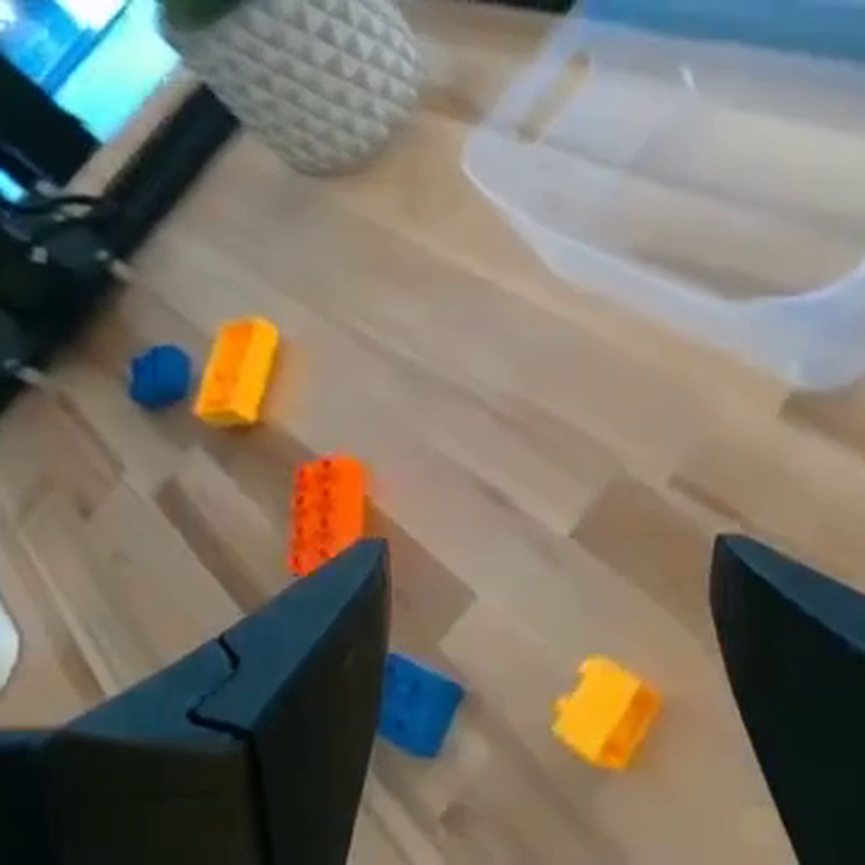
### Left or right: which way does the small yellow block at (606, 712) travel to reach the orange-yellow block at (330, 479) in this shot?
Left.

### To get to the small yellow block at (606, 712) in this view, which way must the blue block at (426, 698) slide, left or right?
Right.

### In this image, would the tiny yellow block at (239, 368) be right or left of the small yellow block at (606, 712)?
Left.

### Is the small yellow block at (606, 712) supposed to come closer to the camera or go farther from the camera to get to the tiny yellow block at (239, 368)?
Farther.

### In image coordinates, must the orange-yellow block at (330, 479) move up or down to reach the small yellow block at (606, 712)?
Down.

### For reaching the orange-yellow block at (330, 479), does the blue block at (426, 698) go up or down in the picture?
Up.

